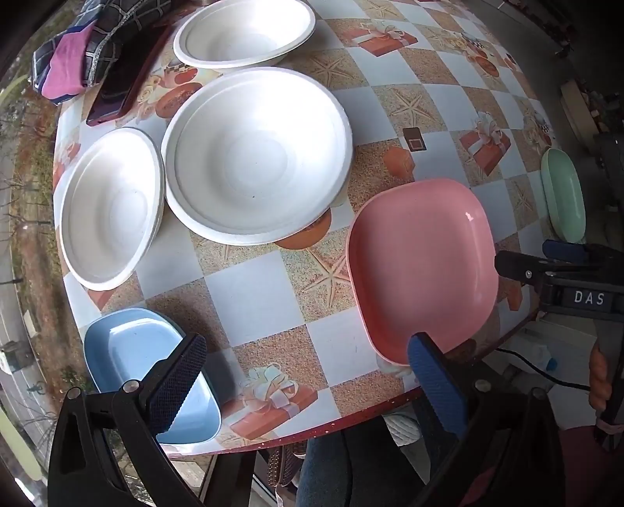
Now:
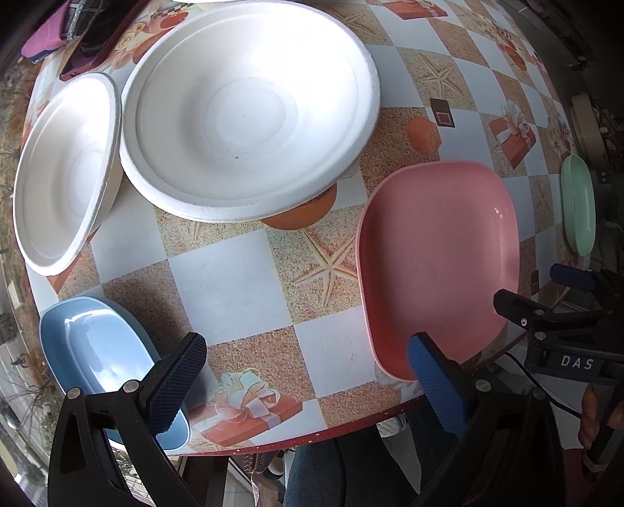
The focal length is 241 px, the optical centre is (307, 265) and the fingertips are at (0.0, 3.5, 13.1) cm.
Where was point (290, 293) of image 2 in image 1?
[301, 298]
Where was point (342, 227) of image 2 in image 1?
[338, 244]
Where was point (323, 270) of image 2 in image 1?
[326, 278]
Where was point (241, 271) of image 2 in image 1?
[263, 282]
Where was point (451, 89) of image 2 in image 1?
[422, 115]
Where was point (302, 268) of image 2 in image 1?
[310, 278]
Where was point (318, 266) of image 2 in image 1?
[322, 275]
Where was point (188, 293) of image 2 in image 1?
[221, 303]
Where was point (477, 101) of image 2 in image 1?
[447, 121]
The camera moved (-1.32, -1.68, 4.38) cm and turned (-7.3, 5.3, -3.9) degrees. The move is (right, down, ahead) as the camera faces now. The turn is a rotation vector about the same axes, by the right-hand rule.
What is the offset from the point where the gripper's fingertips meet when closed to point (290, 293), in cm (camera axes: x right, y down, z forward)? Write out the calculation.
Match in image 1: (301, 298)
Lens distortion: small
Corrected for the turn = (301, 298) rotated by (7.3, -5.3, 3.9) degrees = (278, 266)
Disparity in y = 266 - 293 = -27 px
Pixels from centre = 266 - 265 = 1 px
Depth = (focal length * move down - pixels from centre * move ahead) / disparity = (241 * (-1.68) - 1 * 4.38) / (-27) = (-404.88 - 4.38) / (-27) = -409.26 / (-27) = 15.2 cm
Right of the camera = (x - centre x) * depth / focal length = (290 - 307) * 15.2 / 241 = -1.1 cm
Down from the camera = (y - centre y) * depth / focal length = (293 - 265) * 15.2 / 241 = 1.8 cm
Offset = (right, down, depth) - fingertips = (-1.1, 1.8, 15.2) - (0.0, 3.5, 13.1) = (-1.1, -1.7, 2.1) cm
Between the fingers? no
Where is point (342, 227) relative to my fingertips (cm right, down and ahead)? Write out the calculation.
Match in image 1: (338, 244)
Lens distortion: small
Corrected for the turn = (338, 244) rotated by (7.3, -5.3, 3.9) degrees = (318, 214)
Disparity in x = 318 - 342 = -24 px
Pixels from centre = 318 - 307 = 11 px
Depth = (focal length * move right - pixels from centre * move ahead) / disparity = (241 * (-1.32) - 11 * 4.38) / (-24) = (-318.12 - 48.18) / (-24) = -366.3 / (-24) = 15.3 cm
Right of the camera = (x - centre x) * depth / focal length = (342 - 307) * 15.3 / 241 = 2.2 cm
Down from the camera = (y - centre y) * depth / focal length = (227 - 265) * 15.3 / 241 = -2.4 cm
Offset = (right, down, depth) - fingertips = (2.2, -2.4, 15.3) - (0.0, 3.5, 13.1) = (2.2, -5.9, 2.2) cm
Between the fingers? no
